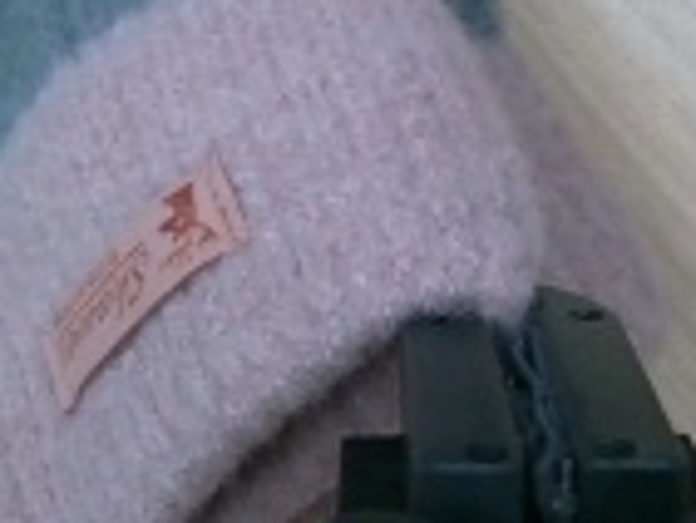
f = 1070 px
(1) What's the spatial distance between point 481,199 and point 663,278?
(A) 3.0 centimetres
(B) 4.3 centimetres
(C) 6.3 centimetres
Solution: (C)
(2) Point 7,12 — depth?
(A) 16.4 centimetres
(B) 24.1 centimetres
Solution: (A)
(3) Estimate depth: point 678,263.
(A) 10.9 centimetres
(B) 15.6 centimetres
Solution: (B)
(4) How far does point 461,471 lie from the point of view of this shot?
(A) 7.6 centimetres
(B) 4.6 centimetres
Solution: (A)
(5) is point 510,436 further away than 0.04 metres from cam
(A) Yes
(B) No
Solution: (A)
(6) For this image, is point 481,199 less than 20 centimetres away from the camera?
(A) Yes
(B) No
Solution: (A)
